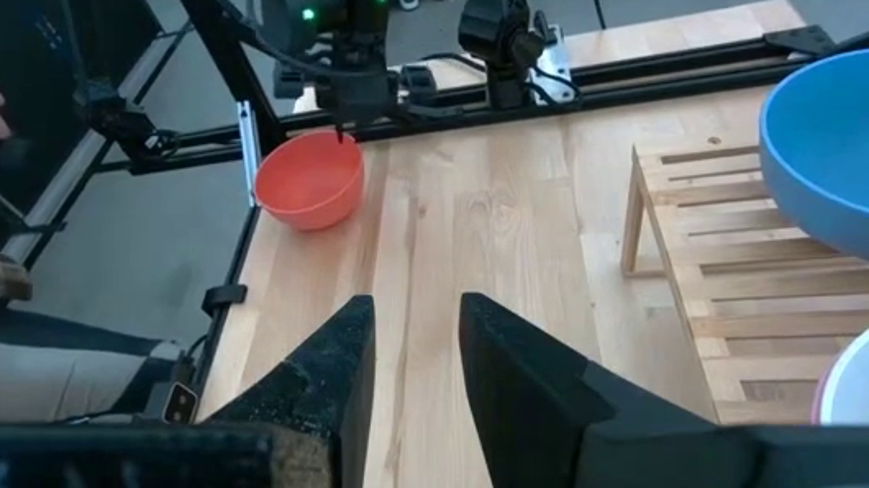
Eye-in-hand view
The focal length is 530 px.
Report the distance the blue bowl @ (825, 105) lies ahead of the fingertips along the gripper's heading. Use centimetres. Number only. 25.0
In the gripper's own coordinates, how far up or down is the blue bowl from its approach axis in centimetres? 0.8 up
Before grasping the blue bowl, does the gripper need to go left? No.
